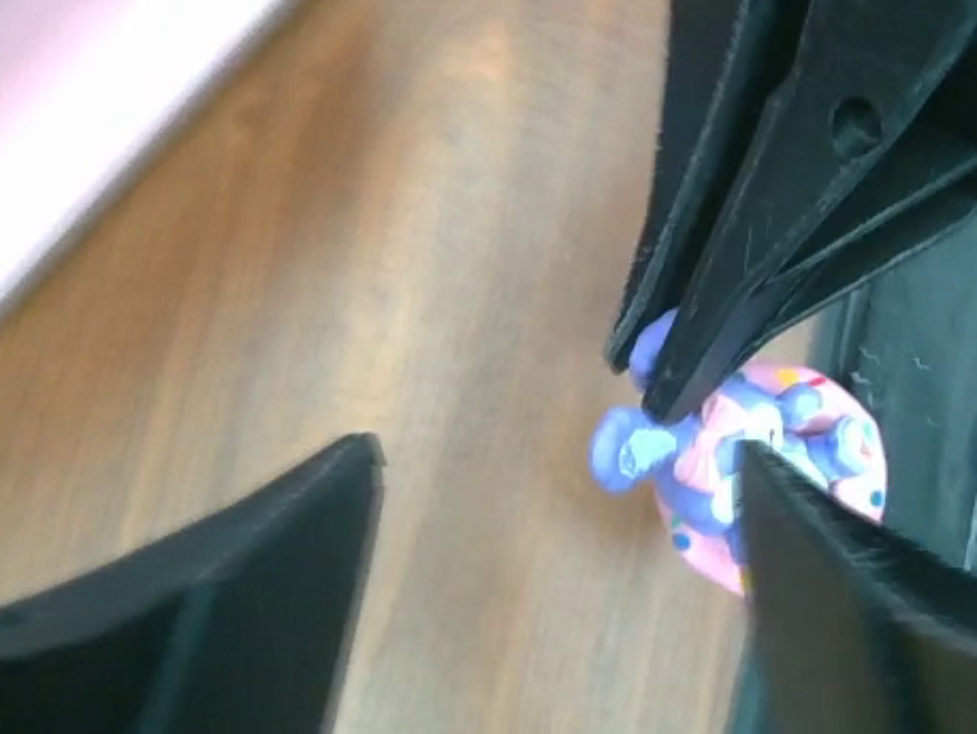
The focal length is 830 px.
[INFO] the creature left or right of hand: right
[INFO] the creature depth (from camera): 203 mm
